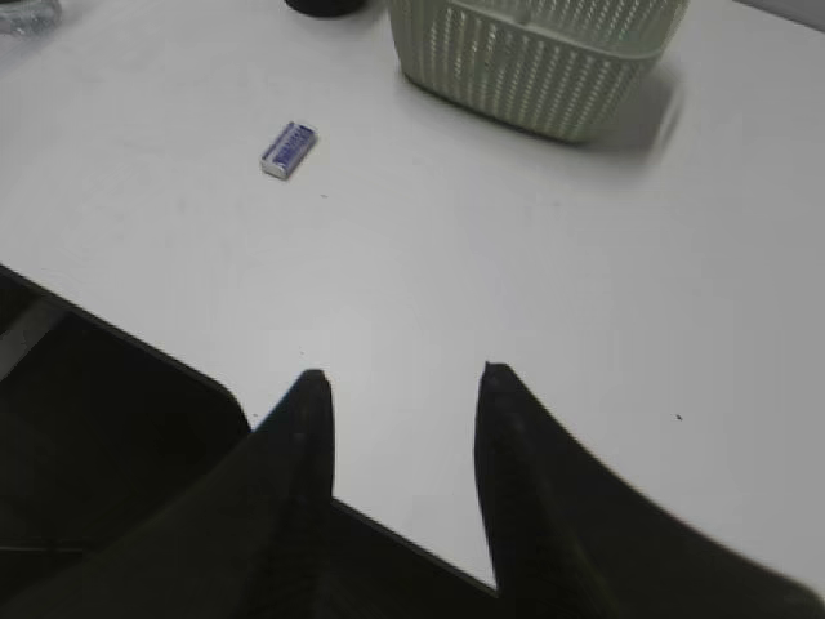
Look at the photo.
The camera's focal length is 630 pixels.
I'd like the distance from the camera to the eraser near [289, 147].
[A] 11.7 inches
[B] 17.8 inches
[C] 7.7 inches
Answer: [B] 17.8 inches
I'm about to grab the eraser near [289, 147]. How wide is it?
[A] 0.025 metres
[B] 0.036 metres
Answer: [A] 0.025 metres
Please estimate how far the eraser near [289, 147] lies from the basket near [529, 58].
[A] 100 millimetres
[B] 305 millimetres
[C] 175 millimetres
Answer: [C] 175 millimetres
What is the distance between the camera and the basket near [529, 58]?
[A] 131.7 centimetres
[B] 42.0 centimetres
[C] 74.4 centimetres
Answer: [B] 42.0 centimetres
